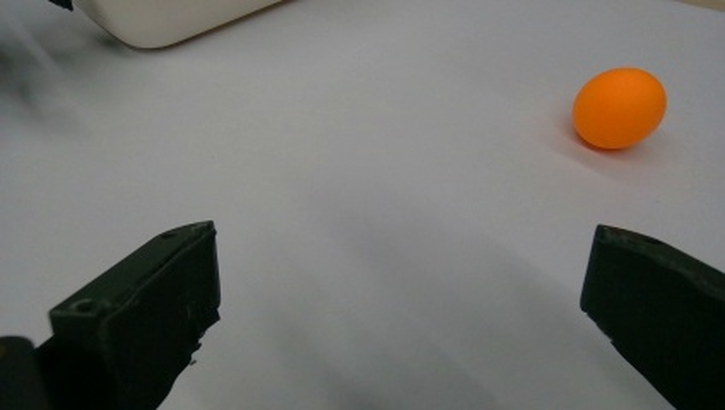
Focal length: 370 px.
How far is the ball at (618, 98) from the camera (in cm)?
18.0
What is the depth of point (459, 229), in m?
0.17
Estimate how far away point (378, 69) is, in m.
0.26
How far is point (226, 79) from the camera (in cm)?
26.1
